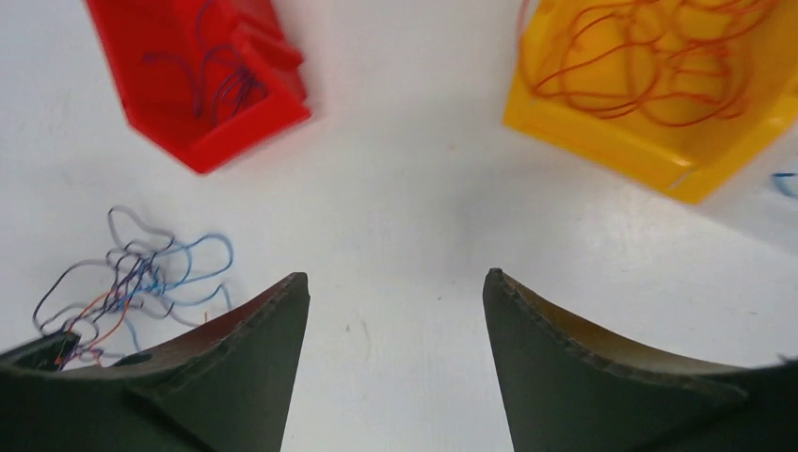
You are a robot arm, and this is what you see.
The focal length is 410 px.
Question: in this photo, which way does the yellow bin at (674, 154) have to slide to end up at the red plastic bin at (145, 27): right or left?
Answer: Left

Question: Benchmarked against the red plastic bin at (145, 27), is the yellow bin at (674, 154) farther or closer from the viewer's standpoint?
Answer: Closer

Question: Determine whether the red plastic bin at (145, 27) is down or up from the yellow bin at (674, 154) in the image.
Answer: Up

